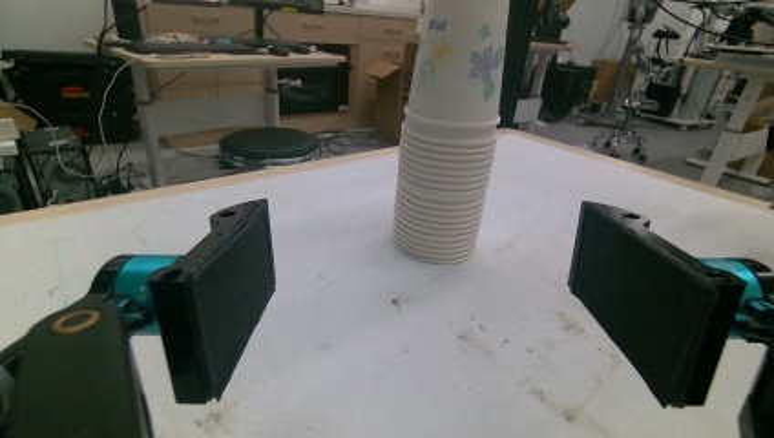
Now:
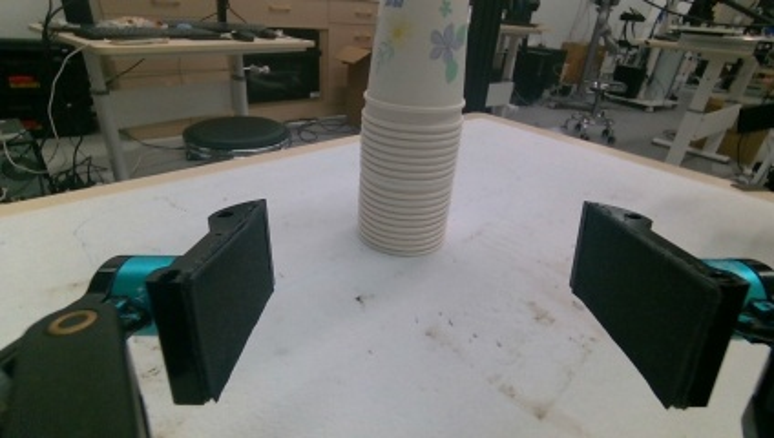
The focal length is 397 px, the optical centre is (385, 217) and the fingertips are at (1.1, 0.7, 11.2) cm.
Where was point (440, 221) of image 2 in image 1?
[473, 231]
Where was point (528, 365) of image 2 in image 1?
[558, 371]
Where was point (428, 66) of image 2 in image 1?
[466, 85]
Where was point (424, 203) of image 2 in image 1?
[458, 213]
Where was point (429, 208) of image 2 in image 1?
[463, 219]
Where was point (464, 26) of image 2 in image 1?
[502, 48]
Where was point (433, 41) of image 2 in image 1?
[473, 61]
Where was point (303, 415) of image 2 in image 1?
[345, 404]
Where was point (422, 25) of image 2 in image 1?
[463, 47]
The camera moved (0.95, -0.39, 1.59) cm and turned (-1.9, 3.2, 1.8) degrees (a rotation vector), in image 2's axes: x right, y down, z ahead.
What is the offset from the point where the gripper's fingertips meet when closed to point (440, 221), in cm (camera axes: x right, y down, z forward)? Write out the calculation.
Match in image 1: (473, 231)
Lens distortion: small, but the point shifts too little to triangulate reliably
Depth: about 30.1 cm
Right of the camera = (x - centre x) * depth / focal length = (440 - 385) * 30.1 / 397 = 4.2 cm
Down from the camera = (y - centre y) * depth / focal length = (221 - 217) * 30.1 / 397 = 0.3 cm
Offset = (right, down, depth) - fingertips = (4.2, 0.3, 30.1) - (1.1, 0.7, 11.2) = (3.1, -0.4, 18.9) cm
Between the fingers? no
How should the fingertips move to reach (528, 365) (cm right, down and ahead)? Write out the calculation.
Match in image 1: (558, 371)
Lens distortion: small
Corrected for the turn = (558, 371) rotated by (1.9, -3.2, -1.8) degrees = (535, 348)
Parallax in y = 348 - 365 = -17 px
Pixels from centre = 348 - 217 = 131 px
Depth = (focal length * move down - pixels from centre * move ahead) / parallax = (397 * (-0.39) - 131 * 1.59) / (-17) = (-154.83 - 208.29) / (-17) = -363.12 / (-17) = 21.4 cm
Right of the camera: about 7.8 cm
Down from the camera: about 8.1 cm
Offset = (right, down, depth) - fingertips = (7.8, 8.1, 21.4) - (1.1, 0.7, 11.2) = (6.7, 7.4, 10.2) cm
Between the fingers? no
